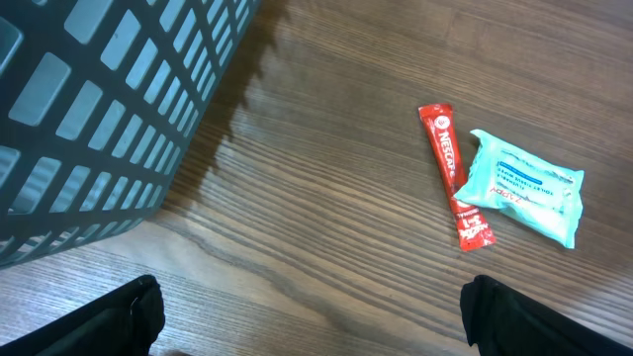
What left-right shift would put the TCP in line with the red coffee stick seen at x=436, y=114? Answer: 12.4cm right
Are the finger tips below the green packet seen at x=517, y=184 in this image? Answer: Yes
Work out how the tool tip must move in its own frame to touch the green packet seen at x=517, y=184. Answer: 19.2cm right / 6.7cm down / 20.2cm forward
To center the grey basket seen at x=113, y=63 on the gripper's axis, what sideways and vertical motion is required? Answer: 9.5cm left / 5.5cm up
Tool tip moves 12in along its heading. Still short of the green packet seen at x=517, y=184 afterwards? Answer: No
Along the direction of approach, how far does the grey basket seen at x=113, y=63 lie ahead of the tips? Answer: Around 8.7cm
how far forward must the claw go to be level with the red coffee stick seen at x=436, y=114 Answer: Around 26.1cm
